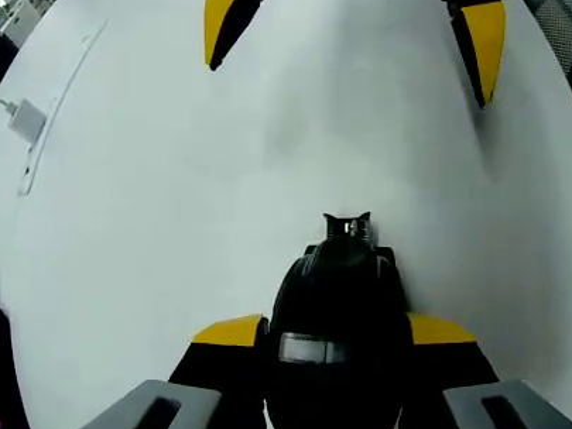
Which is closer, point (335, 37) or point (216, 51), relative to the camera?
point (216, 51)

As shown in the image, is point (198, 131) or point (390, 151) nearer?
point (390, 151)

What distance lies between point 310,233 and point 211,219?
6.9cm

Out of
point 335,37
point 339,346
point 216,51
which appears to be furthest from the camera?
point 335,37

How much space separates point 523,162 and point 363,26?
0.17 meters

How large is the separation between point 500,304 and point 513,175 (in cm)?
8.7

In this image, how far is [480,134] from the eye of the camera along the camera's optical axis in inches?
6.60

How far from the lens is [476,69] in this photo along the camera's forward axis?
0.350 feet

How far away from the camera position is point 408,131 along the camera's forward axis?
0.594ft

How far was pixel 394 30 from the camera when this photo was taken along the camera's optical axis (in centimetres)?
20.6

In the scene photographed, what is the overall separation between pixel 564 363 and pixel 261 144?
264mm

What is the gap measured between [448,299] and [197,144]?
0.20m

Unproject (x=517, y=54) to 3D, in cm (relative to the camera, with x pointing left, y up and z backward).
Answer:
(-19.4, 13.6, -17.1)

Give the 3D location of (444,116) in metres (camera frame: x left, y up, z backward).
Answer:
(-0.108, 0.067, -0.177)

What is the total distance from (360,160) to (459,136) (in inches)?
2.82

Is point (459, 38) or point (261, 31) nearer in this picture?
point (459, 38)

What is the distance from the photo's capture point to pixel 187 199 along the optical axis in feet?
0.69

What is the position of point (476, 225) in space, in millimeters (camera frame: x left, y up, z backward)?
(-115, -9, -157)

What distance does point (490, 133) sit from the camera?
16.6 cm

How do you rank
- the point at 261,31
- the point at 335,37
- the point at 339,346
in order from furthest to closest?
the point at 261,31, the point at 335,37, the point at 339,346

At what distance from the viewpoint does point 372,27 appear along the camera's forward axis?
21.2cm

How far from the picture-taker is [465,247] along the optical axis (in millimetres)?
156

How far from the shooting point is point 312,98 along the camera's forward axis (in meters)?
0.21
